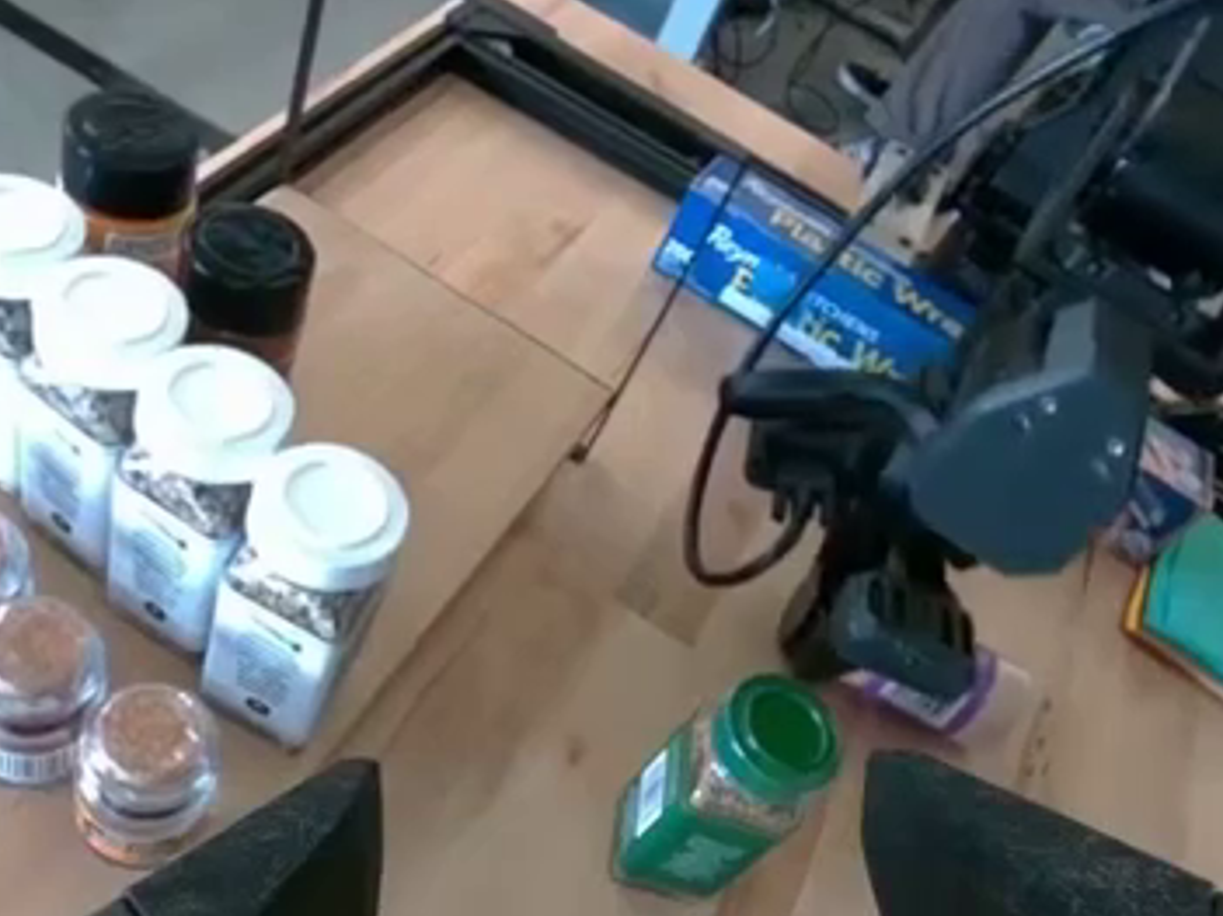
- If I drag the white-labelled jar at 109,318 straight toward the green-lidded jar at 722,792, which way does it move in the image, right or left?
- right
- If the image were flipped only top to bottom, which side of the white-topped jar at 210,398 would the green-lidded jar at 722,792 be on, left or right?
- right
